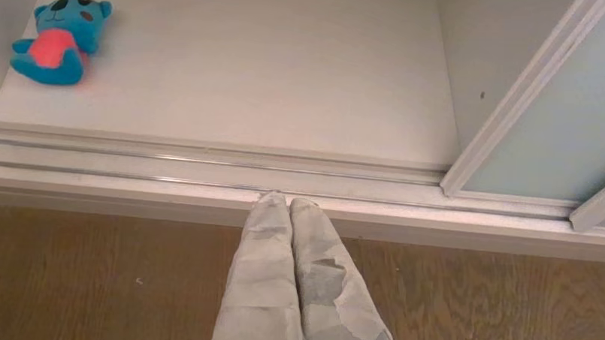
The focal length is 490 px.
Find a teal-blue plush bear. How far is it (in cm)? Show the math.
Location: (70, 19)
Edge pixels: (36, 21), (91, 53)
Apparent size = sqrt((91 - 36)**2 + (53 - 21)**2) = 64 px
True size ~ 10.1 cm
Distance from the camera = focal length * true size / apparent size = 490 * 10.1 / 64 = 77.3 cm
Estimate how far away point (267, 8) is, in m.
0.89
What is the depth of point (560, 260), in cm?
79.1
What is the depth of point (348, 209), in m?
0.74
